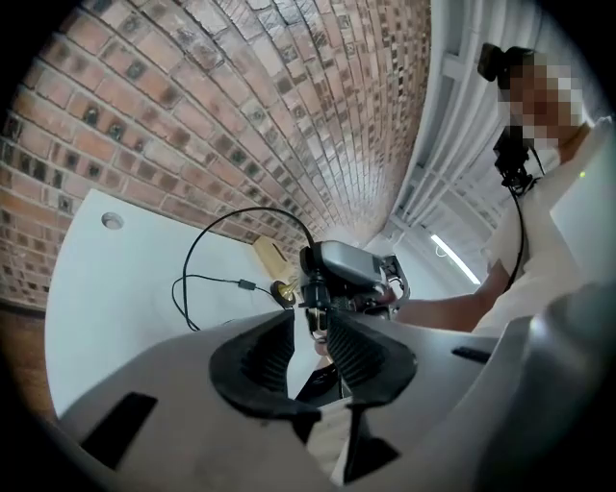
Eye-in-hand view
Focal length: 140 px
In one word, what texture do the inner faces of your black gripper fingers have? Ridged
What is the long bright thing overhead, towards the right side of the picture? It is a tube-shaped ceiling light.
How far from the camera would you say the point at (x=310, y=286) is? 10.5 cm.
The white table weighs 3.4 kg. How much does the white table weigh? 3.4 kg
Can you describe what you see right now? Past my black ridged gripper fingers, I see a white table with cables and a device on it beside a brick wall, and a person in a white top with gear on their head reaching in from the right.
